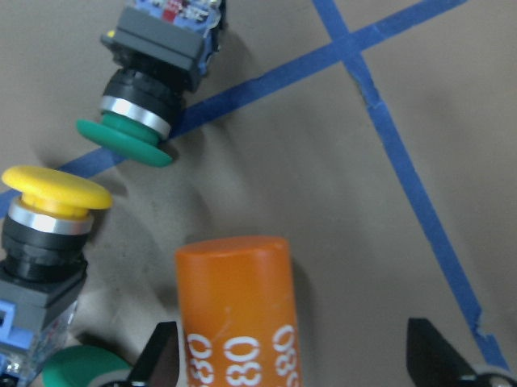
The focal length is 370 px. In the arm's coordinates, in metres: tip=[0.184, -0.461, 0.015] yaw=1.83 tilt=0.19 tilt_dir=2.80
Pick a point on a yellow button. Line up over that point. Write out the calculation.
Yellow button: at (54, 193)
Going straight down, the gripper lands at: (289, 329)
Error right in the picture ≈ -0.087 m
Error up in the picture ≈ 0.058 m
Picture right, in the arm's axes = (cos(yaw), sin(yaw)) = (cos(1.83), sin(1.83)) = (-0.256, 0.967)
Picture up, in the arm's axes = (-sin(yaw), cos(yaw)) = (-0.967, -0.256)
Move = error right × picture right + error up × picture up = -0.087 × (-0.256, 0.967) + 0.058 × (-0.967, -0.256) = (-0.034, -0.099) m
Target = tip + move = (0.184, -0.461) + (-0.034, -0.099) = (0.150, -0.560) m
Length of the move = √((-0.034)² + (-0.099)²) = 0.105 m
Already lined up (within 0.02 m)? 0.105 ≥ 0.02, so no
